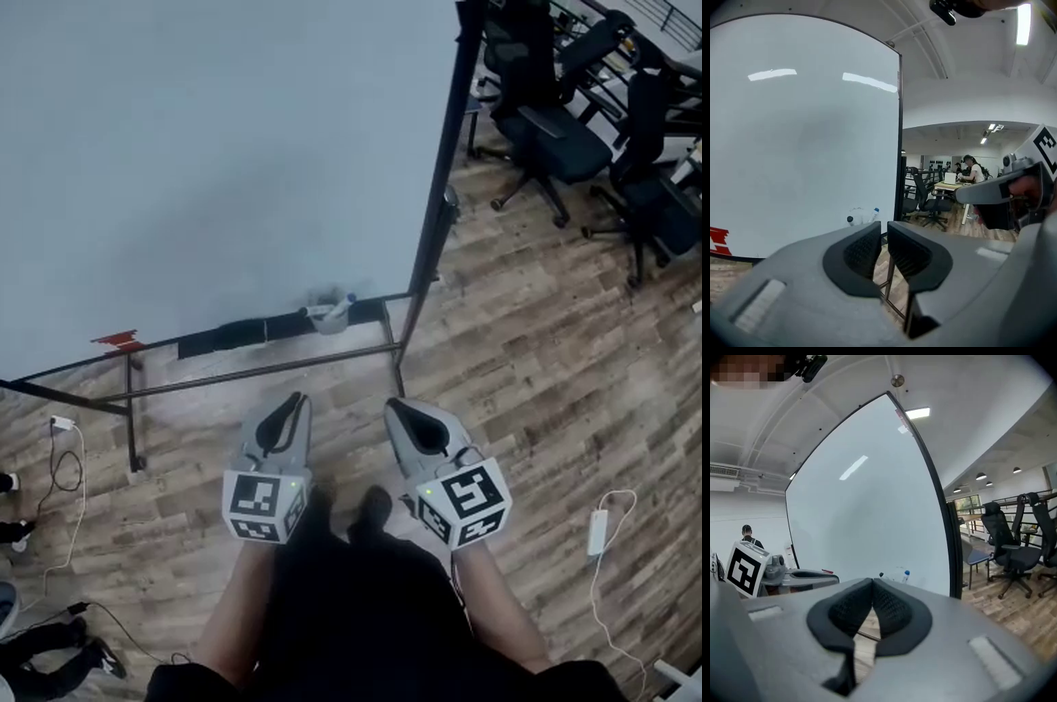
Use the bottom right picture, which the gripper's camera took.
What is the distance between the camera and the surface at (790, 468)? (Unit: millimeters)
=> 2199 millimeters, roughly.
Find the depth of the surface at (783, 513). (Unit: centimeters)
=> I'd say 251.0 centimeters.
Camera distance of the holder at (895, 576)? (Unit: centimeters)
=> 37.1 centimeters, roughly.
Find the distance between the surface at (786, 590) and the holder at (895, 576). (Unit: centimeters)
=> Around 34.1 centimeters.
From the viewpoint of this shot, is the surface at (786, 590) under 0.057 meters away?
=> no
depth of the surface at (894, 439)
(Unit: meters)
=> Close to 0.291 meters.
